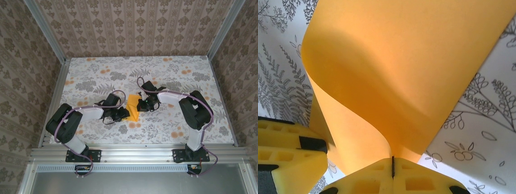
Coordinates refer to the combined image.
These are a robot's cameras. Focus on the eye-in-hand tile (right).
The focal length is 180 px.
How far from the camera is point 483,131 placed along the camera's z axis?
78 millimetres

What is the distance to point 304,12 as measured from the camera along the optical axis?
11.8cm

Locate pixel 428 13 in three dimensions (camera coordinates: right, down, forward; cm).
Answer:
(1.8, -3.6, 7.5)

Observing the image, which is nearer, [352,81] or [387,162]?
[387,162]

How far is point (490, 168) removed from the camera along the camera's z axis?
3.22 inches

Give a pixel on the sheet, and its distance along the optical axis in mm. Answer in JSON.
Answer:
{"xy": [403, 58], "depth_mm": 87}

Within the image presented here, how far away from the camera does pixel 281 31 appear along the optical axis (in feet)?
0.456

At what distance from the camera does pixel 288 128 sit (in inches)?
5.88

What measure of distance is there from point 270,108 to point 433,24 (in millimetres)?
197

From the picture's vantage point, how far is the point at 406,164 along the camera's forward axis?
0.081m

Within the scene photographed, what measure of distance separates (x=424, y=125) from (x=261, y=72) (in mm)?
177

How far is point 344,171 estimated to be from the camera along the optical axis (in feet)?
0.496

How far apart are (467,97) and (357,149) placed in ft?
0.232

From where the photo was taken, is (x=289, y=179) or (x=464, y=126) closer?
(x=464, y=126)

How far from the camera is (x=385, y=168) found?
3.01 inches

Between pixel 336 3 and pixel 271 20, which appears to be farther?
pixel 271 20

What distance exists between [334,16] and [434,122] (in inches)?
3.17

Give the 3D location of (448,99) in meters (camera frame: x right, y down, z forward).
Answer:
(0.029, 0.002, 0.082)
